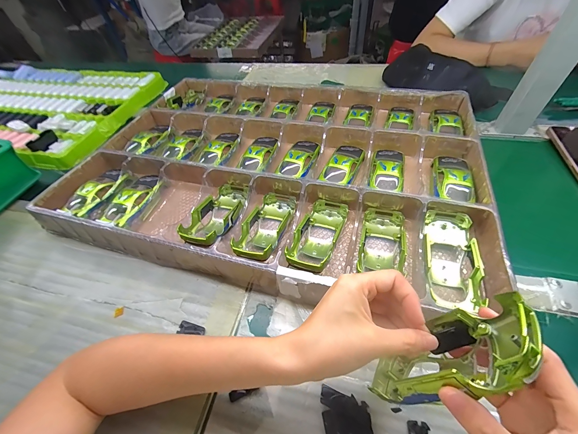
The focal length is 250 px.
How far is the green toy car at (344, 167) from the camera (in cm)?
42.3
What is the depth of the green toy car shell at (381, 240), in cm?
34.1
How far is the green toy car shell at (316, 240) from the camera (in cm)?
34.1
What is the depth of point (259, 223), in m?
0.336
